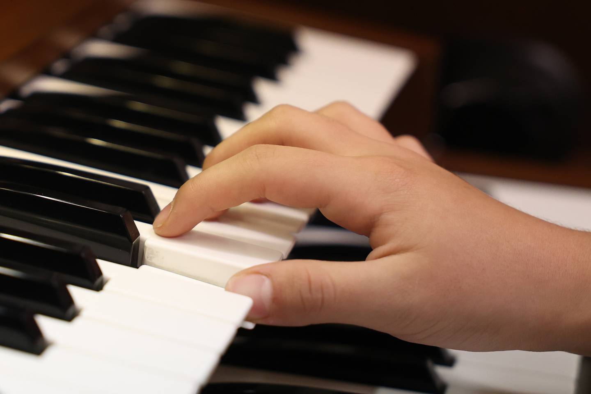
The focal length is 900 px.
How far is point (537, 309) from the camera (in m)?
0.257
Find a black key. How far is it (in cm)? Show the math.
Location: (349, 340)
Edge pixels: (239, 329), (452, 356)
Size in pixels = √((452 − 239)² + (356 − 329)²) = 215 px
True size ≈ 7.0 cm
Depth = focal length × true size / size in pixels = 900 × 7.0 / 215 = 29.3 cm
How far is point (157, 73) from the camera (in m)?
0.354
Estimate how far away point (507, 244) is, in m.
0.258
